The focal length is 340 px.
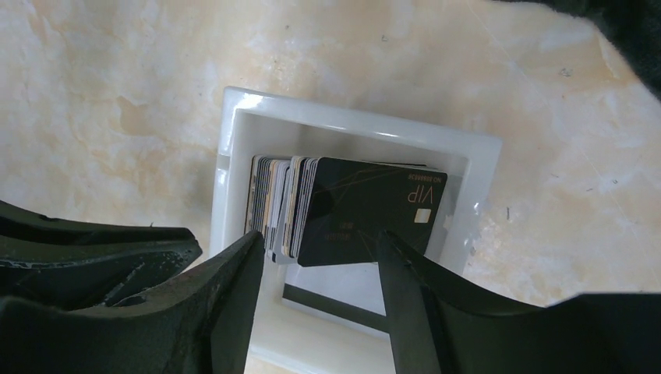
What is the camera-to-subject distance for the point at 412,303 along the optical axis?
9.3cm

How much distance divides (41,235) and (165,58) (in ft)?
0.466

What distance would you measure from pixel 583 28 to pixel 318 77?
0.482 feet

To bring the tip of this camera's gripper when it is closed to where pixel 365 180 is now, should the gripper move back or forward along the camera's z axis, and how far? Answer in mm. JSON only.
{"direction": "forward", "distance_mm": 19}

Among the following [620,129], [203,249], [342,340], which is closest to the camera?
[620,129]

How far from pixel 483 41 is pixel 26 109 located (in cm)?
37.1

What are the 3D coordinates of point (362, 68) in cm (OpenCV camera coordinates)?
(2.0, -7.5, 20.9)

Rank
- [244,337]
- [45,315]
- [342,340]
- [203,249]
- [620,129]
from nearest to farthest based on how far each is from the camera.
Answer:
1. [45,315]
2. [244,337]
3. [620,129]
4. [342,340]
5. [203,249]

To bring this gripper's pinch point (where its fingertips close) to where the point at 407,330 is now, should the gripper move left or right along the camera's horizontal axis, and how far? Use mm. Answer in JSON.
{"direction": "right", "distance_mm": 26}

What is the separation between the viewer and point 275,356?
0.217 meters

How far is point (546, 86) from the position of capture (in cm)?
18.4

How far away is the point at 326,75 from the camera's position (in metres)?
0.216

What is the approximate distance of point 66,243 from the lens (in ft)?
0.610

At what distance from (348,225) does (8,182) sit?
0.352 metres

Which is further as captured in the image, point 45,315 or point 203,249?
point 203,249

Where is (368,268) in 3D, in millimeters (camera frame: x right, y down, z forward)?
(26, 54, 231)

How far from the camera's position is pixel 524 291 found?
8.20 inches

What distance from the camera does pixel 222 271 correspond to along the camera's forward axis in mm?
95

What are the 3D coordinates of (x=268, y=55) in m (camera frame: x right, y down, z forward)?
(-0.041, -0.089, 0.223)

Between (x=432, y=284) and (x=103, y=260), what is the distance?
17.4 centimetres

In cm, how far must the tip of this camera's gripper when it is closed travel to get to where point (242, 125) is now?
6.2

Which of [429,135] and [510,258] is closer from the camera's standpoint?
[429,135]

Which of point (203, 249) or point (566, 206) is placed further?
point (203, 249)

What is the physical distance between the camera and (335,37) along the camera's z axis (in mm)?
209

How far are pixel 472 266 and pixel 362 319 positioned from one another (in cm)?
8.5

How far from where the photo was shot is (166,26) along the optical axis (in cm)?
24.0

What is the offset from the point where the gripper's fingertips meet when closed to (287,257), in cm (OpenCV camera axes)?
(-1.9, 1.5, 2.8)
